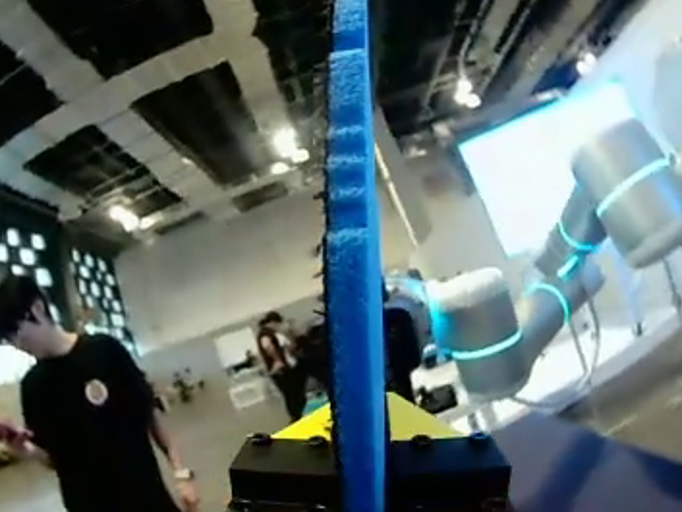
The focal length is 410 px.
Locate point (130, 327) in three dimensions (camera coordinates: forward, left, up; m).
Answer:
(8.209, 4.728, -1.622)

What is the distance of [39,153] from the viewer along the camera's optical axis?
18.687 ft

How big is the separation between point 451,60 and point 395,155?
2.115m

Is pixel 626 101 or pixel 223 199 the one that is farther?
pixel 223 199

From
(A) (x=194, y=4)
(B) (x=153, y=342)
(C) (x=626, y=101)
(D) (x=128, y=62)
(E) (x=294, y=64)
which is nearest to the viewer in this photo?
(C) (x=626, y=101)

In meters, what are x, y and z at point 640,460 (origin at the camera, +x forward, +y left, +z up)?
(0.519, -0.527, -0.380)

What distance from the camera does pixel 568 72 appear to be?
671.1cm

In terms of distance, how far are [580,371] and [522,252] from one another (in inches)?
54.14

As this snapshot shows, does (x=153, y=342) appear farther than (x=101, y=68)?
Yes

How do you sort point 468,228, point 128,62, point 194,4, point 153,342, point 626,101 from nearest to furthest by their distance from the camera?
point 626,101 < point 194,4 < point 128,62 < point 468,228 < point 153,342

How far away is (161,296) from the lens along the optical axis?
822.1 centimetres

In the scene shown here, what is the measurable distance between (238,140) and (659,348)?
7.406 m

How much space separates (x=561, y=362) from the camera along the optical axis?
9.738 feet

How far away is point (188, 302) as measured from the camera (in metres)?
8.152

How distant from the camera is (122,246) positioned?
854.9cm

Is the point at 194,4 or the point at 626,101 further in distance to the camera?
the point at 194,4

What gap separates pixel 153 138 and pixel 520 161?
6.434m

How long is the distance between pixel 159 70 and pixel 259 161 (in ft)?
10.995

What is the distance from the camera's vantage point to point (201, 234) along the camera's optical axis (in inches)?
330.59

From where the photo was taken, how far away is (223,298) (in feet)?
26.608

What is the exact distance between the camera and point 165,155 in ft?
22.869

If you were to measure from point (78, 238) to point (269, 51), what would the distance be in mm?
6100

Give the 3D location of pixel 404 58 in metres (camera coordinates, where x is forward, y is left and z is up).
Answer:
(6.458, -1.070, 3.422)
